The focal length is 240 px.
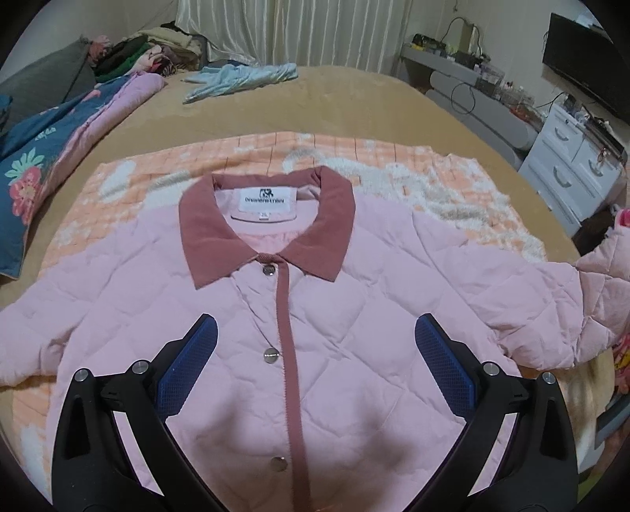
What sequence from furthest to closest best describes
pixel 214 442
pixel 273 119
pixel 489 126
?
pixel 489 126 → pixel 273 119 → pixel 214 442

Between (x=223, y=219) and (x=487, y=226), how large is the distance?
16.82 inches

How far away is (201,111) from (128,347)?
2.252ft

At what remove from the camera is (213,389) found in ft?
0.569

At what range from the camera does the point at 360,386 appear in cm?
18.8

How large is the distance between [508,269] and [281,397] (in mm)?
335

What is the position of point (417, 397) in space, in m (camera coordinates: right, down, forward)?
(0.094, 0.135, 0.179)

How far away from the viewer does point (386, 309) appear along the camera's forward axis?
238mm

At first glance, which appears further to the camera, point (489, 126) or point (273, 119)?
point (489, 126)

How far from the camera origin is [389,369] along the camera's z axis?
19.8cm

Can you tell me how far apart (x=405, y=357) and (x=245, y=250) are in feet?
0.666

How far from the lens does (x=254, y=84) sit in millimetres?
747

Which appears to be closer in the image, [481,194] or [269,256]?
[269,256]

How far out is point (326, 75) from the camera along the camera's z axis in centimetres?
97.5

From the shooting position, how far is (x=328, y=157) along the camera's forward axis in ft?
1.402

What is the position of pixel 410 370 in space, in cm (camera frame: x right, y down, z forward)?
(9.1, 11.3, 19.7)

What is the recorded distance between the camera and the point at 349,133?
522 mm

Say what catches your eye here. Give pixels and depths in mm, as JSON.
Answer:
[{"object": "orange-and-white blanket", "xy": [165, 173], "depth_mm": 382}]
